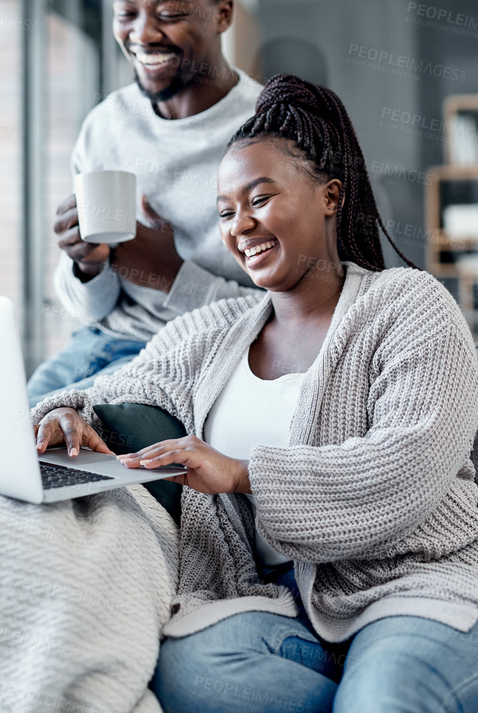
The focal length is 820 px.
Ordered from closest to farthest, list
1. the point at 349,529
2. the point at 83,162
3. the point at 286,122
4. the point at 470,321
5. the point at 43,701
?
the point at 43,701, the point at 349,529, the point at 286,122, the point at 83,162, the point at 470,321

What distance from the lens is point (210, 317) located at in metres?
1.45

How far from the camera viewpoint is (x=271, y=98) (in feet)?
4.46

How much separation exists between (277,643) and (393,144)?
11.8 ft

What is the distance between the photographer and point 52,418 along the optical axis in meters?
1.23

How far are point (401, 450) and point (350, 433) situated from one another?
0.43ft

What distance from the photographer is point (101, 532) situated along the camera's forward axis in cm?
98

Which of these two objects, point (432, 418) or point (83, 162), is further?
point (83, 162)

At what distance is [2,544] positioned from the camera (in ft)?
2.97

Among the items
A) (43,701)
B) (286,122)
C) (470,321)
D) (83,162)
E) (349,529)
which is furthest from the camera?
(470,321)

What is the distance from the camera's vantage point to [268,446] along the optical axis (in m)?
1.07

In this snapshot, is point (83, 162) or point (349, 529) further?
point (83, 162)

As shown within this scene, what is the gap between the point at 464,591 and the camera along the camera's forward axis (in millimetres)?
1013

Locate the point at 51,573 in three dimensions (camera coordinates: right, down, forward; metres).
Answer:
(-0.20, 0.24, 0.91)

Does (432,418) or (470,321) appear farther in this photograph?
(470,321)

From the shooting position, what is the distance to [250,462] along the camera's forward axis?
3.45 ft

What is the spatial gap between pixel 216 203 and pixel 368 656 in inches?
39.4

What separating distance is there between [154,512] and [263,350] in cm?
31

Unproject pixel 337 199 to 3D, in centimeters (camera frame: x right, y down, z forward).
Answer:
(16, -25, 132)

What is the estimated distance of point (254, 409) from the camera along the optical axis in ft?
4.11

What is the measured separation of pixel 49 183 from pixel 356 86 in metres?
1.69

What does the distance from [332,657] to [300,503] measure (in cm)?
22

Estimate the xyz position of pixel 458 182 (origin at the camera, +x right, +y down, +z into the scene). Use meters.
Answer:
(1.19, -0.94, 4.43)
